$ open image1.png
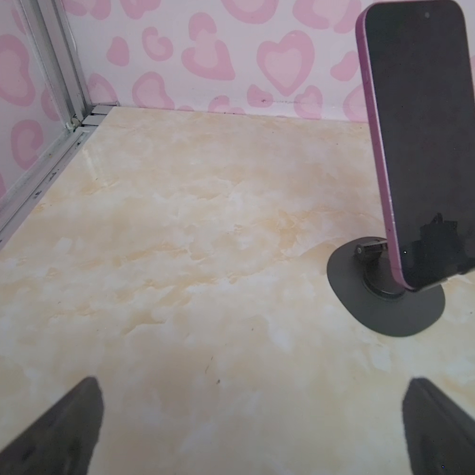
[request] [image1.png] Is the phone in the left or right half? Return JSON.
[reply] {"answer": "right"}
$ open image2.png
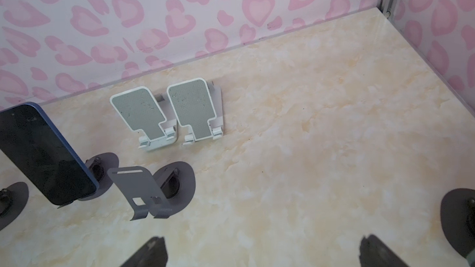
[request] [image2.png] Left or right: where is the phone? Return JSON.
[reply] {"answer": "left"}
